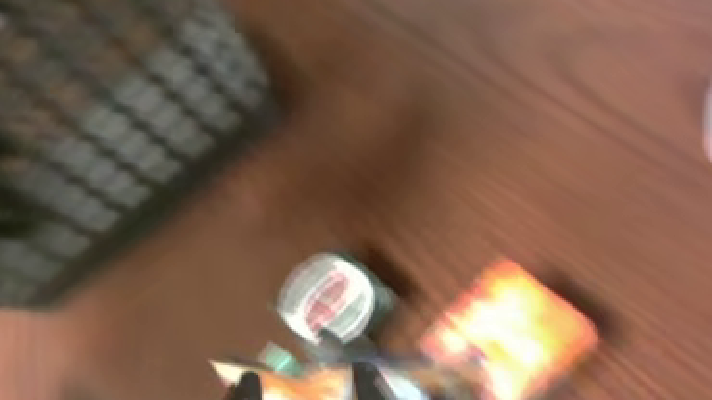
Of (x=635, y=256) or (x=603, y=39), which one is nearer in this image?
(x=635, y=256)

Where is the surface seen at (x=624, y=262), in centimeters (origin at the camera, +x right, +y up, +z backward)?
(14.3, -3.4, -35.3)

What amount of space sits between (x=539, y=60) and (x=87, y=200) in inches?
14.90

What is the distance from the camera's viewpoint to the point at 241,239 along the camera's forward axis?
1.679 ft

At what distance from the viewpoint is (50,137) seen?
1.502 feet

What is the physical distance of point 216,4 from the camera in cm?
49.9

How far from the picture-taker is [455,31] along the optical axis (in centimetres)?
53.3

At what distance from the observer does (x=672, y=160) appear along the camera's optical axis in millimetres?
374

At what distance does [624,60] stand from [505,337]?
0.217 meters

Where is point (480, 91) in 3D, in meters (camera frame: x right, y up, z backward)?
(0.091, 0.082, -0.479)

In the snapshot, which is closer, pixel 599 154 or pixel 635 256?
pixel 635 256

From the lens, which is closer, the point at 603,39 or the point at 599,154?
the point at 599,154

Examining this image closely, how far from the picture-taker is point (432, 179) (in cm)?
45.2

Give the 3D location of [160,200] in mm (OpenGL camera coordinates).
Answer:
(-179, -1, -555)

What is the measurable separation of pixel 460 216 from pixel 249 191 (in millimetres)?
205

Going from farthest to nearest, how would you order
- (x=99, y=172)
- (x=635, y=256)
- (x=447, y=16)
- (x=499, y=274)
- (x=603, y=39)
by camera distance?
(x=447, y=16)
(x=99, y=172)
(x=603, y=39)
(x=499, y=274)
(x=635, y=256)

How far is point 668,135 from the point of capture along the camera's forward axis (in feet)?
1.263

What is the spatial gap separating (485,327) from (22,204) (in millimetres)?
252

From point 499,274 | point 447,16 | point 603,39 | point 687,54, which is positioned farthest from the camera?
point 447,16

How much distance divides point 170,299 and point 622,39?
39.3cm

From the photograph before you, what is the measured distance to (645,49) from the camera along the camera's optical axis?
1.407 feet

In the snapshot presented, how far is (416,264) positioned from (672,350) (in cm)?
15.3

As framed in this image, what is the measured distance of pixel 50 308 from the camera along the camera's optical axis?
0.573 meters
